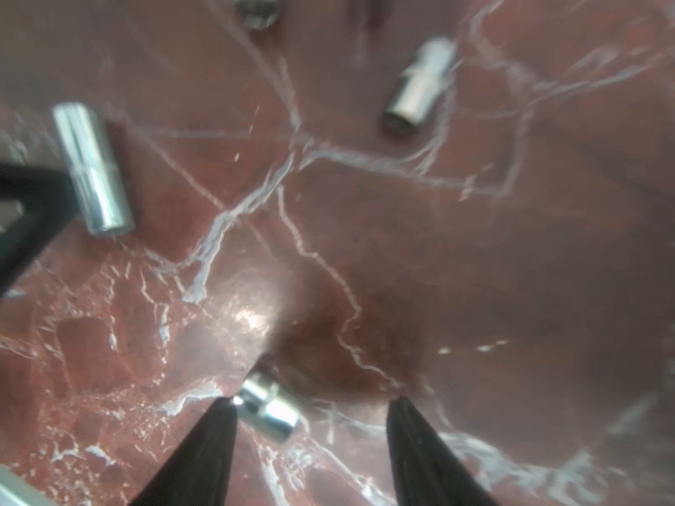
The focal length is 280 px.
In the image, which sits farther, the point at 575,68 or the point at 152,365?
the point at 152,365

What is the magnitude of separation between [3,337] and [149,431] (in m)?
0.095

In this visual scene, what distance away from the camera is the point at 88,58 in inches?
4.52

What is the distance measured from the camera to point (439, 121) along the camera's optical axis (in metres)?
0.110

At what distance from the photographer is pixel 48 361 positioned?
0.441 ft

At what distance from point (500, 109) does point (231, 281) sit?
12.1 cm

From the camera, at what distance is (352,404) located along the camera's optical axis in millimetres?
125

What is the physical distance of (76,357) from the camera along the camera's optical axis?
13.2cm

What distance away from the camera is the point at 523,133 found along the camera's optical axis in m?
0.108

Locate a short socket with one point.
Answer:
[268,410]

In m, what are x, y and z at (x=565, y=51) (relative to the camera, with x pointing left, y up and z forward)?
(-0.078, 0.065, 0.106)

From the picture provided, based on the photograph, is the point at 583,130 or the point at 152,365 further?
the point at 152,365

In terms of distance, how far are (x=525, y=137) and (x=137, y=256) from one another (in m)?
0.165

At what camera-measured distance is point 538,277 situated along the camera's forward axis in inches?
4.40

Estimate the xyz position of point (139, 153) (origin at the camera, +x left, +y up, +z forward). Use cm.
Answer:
(8.8, 4.1, 11.7)

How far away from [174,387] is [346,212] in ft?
0.358

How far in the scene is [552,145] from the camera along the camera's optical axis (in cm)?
10.8
